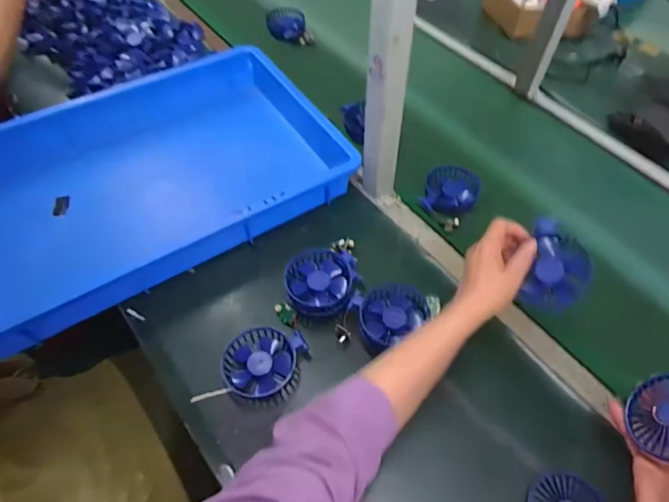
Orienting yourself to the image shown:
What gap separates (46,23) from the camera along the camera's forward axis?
3.462ft

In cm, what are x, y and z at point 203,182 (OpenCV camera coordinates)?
(-25.6, -13.5, 90.6)

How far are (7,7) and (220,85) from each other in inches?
14.72

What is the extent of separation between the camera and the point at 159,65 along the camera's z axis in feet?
2.999

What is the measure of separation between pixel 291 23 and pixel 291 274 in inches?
26.99

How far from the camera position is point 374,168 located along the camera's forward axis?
694mm

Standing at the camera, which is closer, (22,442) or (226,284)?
(226,284)

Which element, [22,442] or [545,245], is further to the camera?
[22,442]

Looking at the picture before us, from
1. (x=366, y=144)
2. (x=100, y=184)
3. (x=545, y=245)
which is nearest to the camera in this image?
(x=545, y=245)

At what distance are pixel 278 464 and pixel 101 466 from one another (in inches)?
27.11

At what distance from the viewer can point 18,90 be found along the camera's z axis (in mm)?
924

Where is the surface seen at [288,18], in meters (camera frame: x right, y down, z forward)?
(-0.104, -0.531, 1.040)

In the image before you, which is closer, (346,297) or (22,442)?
(346,297)

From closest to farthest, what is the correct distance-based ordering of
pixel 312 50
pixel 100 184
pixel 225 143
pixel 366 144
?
pixel 366 144
pixel 100 184
pixel 225 143
pixel 312 50

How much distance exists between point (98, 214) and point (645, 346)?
2.928 ft

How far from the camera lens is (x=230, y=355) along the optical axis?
23.07 inches

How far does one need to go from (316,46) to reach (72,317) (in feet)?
2.497

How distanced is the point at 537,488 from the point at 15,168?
865 mm

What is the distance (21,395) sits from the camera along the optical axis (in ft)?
3.346

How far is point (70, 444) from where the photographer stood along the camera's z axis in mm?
906

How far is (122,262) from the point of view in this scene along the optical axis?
85.2 cm

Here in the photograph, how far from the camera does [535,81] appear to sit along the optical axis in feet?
2.904

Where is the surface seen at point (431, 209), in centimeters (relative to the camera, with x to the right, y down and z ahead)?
(15.6, -6.6, 71.7)
